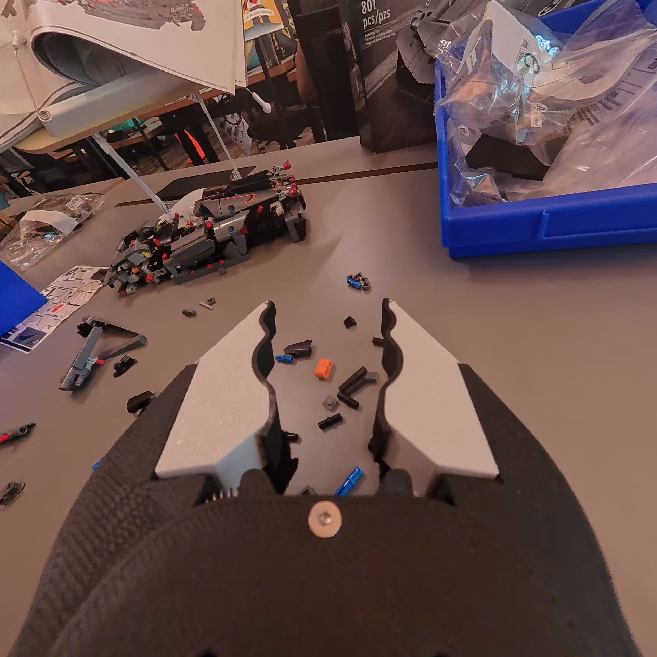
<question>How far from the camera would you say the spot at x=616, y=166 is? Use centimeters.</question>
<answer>19.3 cm.</answer>
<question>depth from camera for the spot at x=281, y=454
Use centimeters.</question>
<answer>17.8 cm.</answer>
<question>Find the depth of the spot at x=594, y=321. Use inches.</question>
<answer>7.0 in.</answer>
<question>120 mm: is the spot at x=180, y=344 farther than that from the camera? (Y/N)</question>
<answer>Y.</answer>
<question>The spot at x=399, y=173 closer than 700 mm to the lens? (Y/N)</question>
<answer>Y.</answer>
